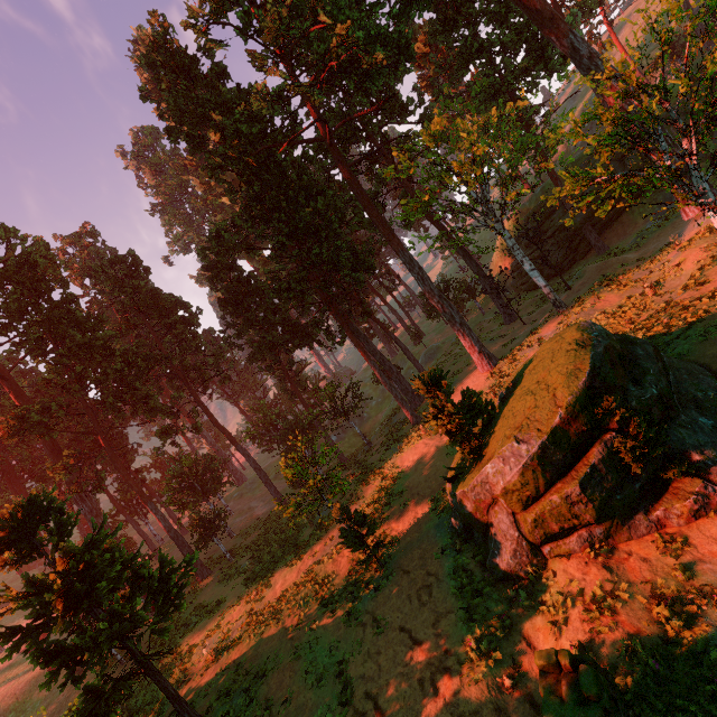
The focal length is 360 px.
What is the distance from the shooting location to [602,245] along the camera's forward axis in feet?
109

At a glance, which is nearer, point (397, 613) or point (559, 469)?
point (559, 469)

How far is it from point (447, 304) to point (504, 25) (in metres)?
22.2

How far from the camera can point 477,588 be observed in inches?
476

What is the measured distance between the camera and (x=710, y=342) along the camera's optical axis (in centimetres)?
1232

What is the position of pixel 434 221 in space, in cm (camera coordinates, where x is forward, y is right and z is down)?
(3231, 682, -1237)

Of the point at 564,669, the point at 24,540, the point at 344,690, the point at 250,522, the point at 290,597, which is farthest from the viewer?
the point at 250,522

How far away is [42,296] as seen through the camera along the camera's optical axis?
31.6 meters

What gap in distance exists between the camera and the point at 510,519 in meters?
11.3

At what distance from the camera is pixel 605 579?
9.55 m

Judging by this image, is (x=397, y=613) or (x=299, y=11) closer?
(x=397, y=613)

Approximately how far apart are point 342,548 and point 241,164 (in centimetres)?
2646

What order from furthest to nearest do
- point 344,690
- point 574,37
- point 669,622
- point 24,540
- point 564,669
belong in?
point 574,37 → point 24,540 → point 344,690 → point 669,622 → point 564,669

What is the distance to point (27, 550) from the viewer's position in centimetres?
1324

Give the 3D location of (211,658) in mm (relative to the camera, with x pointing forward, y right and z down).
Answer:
(17422, -7159, 14564)

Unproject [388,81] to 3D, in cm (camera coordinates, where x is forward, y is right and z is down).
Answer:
(2681, 222, -2074)

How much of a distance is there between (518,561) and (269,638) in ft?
39.9

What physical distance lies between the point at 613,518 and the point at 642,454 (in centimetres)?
196

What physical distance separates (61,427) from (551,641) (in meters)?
47.5

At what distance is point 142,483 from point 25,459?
12195mm

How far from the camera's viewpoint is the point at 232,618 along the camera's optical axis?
20.0 meters

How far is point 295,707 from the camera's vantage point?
12539mm

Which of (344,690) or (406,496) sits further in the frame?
(406,496)
